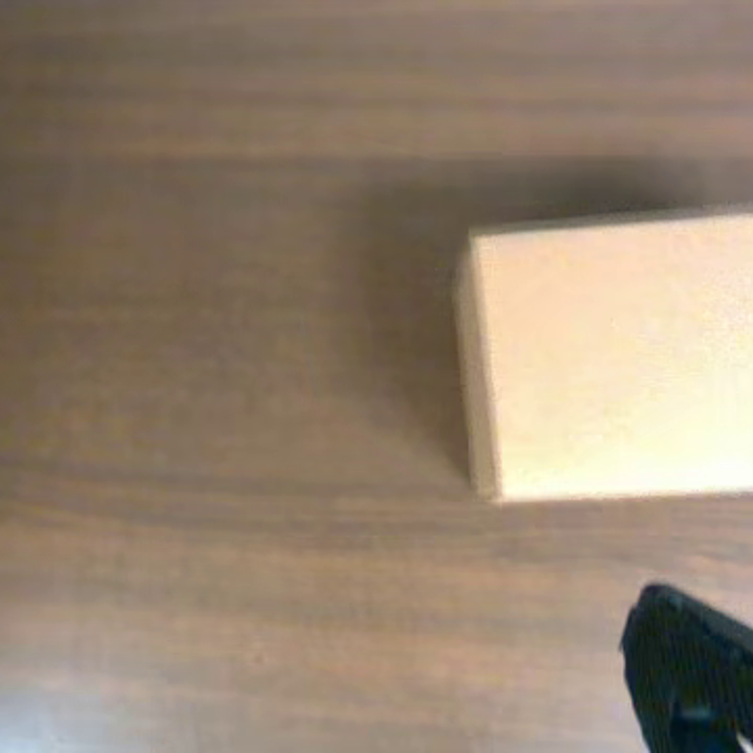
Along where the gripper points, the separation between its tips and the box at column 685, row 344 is 231 millimetres.
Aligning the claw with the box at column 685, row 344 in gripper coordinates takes 184 millimetres right and 57 millimetres down.
